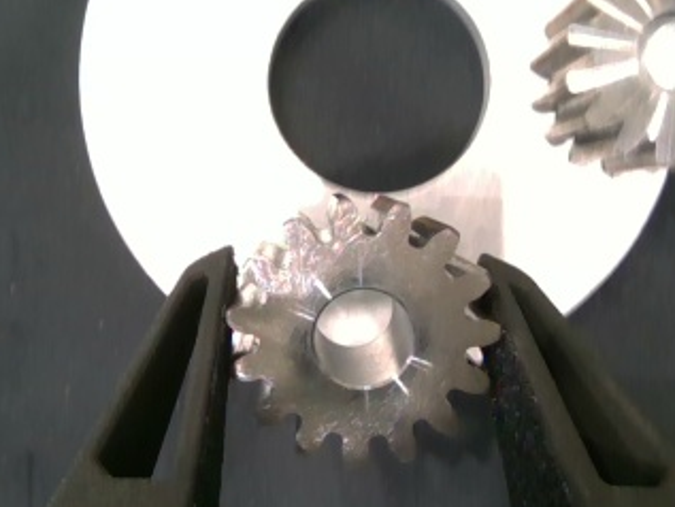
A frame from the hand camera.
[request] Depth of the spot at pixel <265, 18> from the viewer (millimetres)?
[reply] Close to 157 millimetres.
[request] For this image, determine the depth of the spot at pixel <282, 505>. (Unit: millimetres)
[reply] Roughly 172 millimetres.
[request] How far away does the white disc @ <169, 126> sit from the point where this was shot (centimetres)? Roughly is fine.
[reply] I'd say 16 centimetres.
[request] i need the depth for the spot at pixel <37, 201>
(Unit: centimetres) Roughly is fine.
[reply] 17 centimetres, roughly.
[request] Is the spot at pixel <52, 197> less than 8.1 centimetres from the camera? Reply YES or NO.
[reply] NO
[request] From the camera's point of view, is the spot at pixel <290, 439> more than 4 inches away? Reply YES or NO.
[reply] YES
